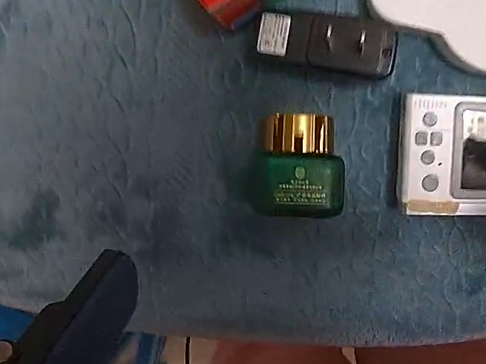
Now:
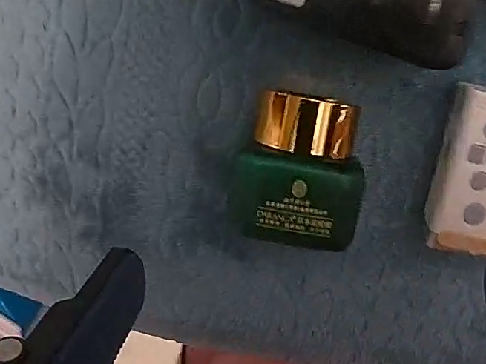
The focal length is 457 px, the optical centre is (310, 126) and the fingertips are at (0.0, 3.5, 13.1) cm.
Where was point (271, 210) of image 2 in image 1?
[283, 190]
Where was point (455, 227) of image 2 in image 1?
[418, 195]
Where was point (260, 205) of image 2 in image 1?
[275, 189]
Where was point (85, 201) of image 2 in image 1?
[139, 226]
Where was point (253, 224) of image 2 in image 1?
[271, 206]
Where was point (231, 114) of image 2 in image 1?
[244, 142]
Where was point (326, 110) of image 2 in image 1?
[310, 121]
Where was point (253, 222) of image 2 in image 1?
[271, 203]
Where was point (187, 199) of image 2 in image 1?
[220, 212]
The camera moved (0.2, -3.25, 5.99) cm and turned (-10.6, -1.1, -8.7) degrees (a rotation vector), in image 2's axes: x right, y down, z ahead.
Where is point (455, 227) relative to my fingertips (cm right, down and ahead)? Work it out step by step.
Match in image 1: (418, 195)
Lens distortion: small
Without the rotation = (418, 195) rotated by (10.6, 1.1, 8.7) degrees = (421, 126)
Parallax in y = 126 − 227 = -101 px
Pixels from centre = 126 − 126 = 0 px
Depth = (focal length × move down − pixels from centre × move ahead) ÷ parallax = (457 × (-3.25) − 0 × 5.99) ÷ (-101) = (-1485.25 − 0) ÷ (-101) = -1485.25 ÷ (-101) = 14.7 cm
Right of the camera ≈ 4.9 cm
Down from the camera ≈ 3.4 cm
Offset = (right, down, depth) − fingertips = (4.9, 3.4, 14.7) − (0.0, 3.5, 13.1) = (4.9, -0.1, 1.6) cm
Would closing now pinch that exact spot? no
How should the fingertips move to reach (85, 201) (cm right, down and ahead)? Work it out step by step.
Match in image 1: (139, 226)
Lens distortion: large, but it has little effect on this depth
Without the rotation = (139, 226) rotated by (10.6, 1.1, 8.7) degrees = (145, 114)
Parallax in y = 114 − 201 = -87 px
Pixels from centre = 114 − 126 = -12 px
Depth = (focal length × move down − pixels from centre × move ahead) ÷ parallax = (457 × (-3.25) − (-12) × 5.99) ÷ (-87) = (-1485.25 − (-71.88)) ÷ (-87) = -1413.37 ÷ (-87) = 16.2 cm
Right of the camera ≈ -8.8 cm
Down from the camera ≈ 3.0 cm
Offset = (right, down, depth) − fingertips = (-8.8, 3.0, 16.2) − (0.0, 3.5, 13.1) = (-8.8, -0.5, 3.1) cm
Would closing now pinch that exact spot? no
